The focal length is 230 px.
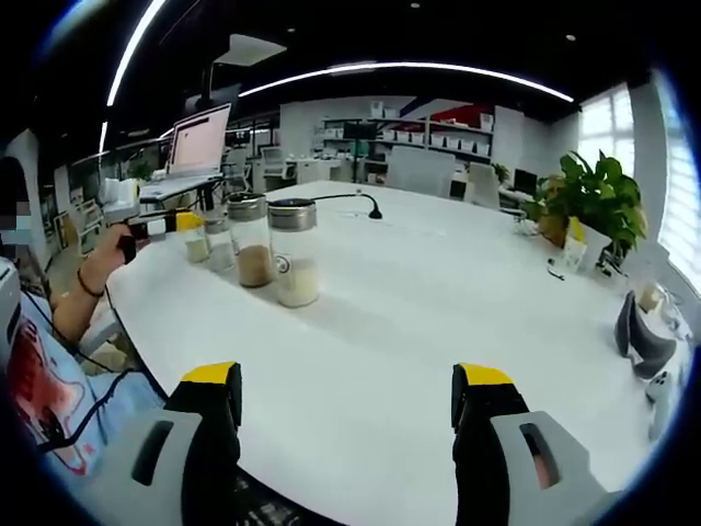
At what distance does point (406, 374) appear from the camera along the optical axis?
196 millimetres

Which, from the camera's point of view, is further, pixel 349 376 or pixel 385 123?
pixel 385 123

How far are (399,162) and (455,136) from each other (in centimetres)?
379.1

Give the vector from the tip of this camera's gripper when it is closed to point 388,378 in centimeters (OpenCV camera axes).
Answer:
(2.6, 5.3, 6.5)

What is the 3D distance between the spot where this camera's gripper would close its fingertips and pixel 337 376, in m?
0.085

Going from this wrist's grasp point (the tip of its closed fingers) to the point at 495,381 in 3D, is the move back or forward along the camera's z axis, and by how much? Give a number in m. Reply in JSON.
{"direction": "back", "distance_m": 0.050}

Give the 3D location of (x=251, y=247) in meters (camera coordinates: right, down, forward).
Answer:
(-0.129, -0.019, 0.290)

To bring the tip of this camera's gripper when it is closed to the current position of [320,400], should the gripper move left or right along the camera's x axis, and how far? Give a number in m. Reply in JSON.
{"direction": "left", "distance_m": 0.035}

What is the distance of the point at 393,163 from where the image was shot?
4.927 feet

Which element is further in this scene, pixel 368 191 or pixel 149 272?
pixel 368 191

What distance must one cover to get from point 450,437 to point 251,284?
304 millimetres

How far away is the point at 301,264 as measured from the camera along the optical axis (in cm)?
25.8

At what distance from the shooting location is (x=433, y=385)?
0.183 metres

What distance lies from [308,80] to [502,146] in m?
4.855

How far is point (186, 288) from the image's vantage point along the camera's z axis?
0.963ft

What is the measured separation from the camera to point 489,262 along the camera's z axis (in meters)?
0.424

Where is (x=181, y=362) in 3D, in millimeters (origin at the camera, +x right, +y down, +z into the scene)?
(-174, 105, 177)

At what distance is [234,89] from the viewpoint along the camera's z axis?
1.416 metres

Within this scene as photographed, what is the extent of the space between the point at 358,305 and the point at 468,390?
217 millimetres

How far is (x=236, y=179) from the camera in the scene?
2.581 metres

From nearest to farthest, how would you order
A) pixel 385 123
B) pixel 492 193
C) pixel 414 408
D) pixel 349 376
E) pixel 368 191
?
pixel 414 408 < pixel 349 376 < pixel 368 191 < pixel 492 193 < pixel 385 123

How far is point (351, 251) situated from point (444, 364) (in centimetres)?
27.9

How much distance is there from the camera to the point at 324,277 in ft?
1.142

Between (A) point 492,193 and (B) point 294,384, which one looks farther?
(A) point 492,193

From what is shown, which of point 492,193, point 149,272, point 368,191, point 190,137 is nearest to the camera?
point 149,272

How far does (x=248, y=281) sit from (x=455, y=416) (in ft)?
0.988

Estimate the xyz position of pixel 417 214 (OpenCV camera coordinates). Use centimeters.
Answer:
(22.9, -15.5, 72.3)
